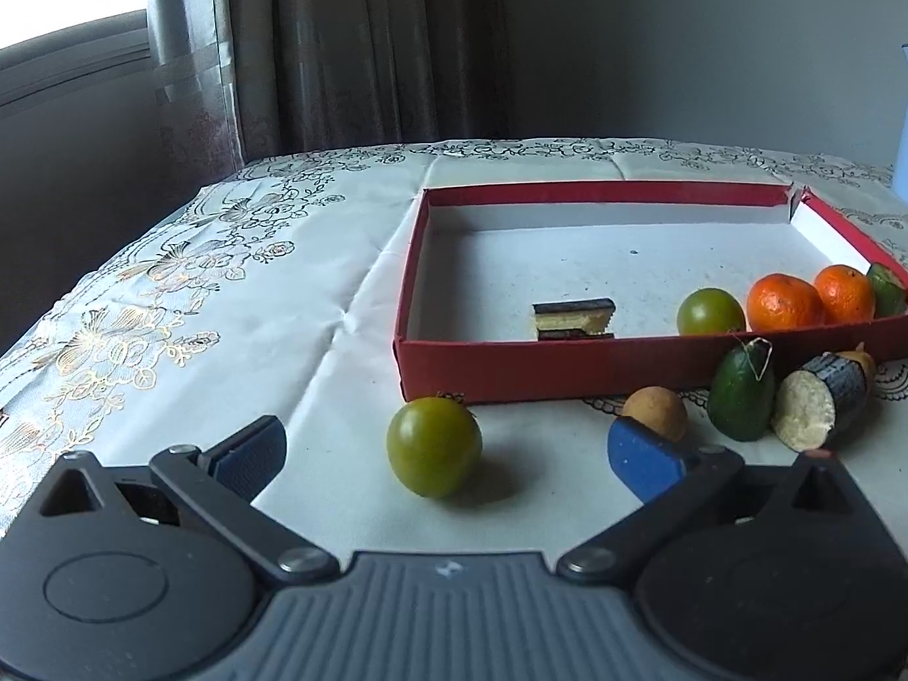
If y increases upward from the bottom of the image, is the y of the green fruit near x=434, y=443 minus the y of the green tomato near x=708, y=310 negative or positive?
negative
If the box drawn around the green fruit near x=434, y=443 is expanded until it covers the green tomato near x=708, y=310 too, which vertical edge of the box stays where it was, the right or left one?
left
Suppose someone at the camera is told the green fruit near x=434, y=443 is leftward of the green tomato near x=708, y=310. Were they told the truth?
yes
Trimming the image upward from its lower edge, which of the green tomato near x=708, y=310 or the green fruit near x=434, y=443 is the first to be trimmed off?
the green fruit
